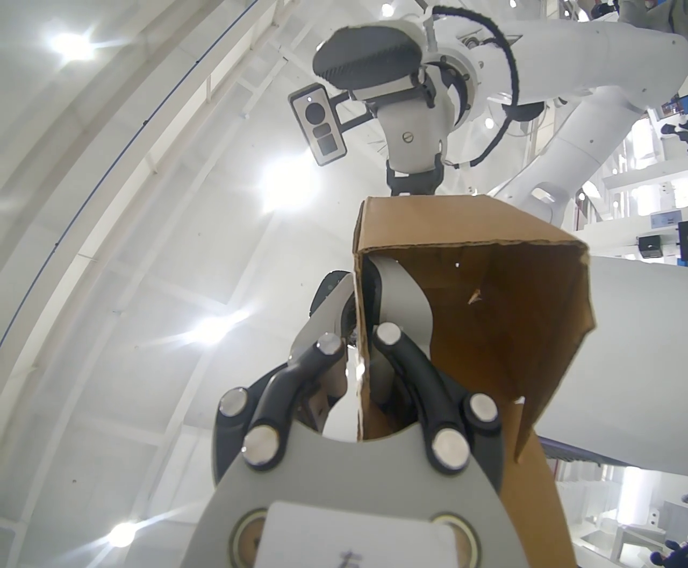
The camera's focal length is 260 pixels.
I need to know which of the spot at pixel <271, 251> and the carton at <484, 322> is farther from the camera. The spot at pixel <271, 251>.
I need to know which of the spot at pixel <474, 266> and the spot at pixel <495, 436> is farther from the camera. The spot at pixel <474, 266>.
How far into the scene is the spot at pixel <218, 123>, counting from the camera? 13.0 feet.
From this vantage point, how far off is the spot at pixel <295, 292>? 13.6 feet.
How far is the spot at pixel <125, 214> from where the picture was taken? 11.9 feet.
